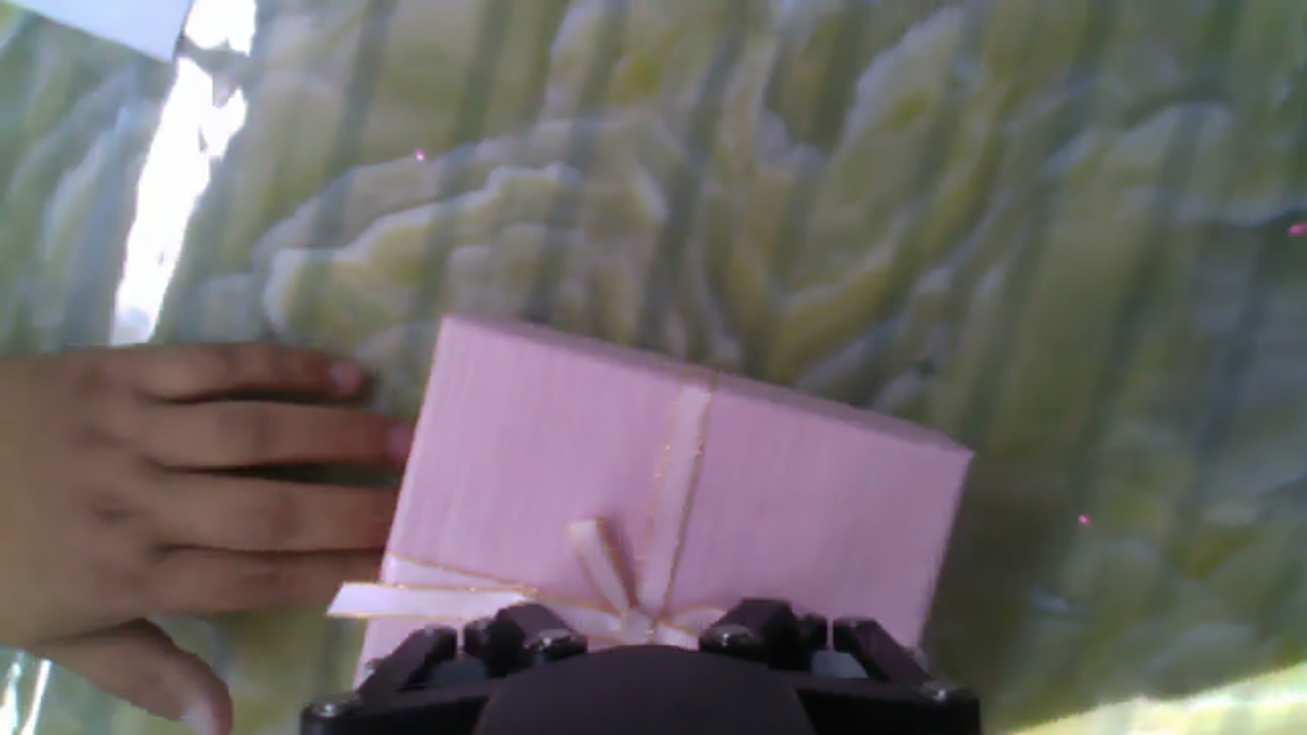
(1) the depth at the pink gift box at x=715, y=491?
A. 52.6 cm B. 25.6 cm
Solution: B. 25.6 cm
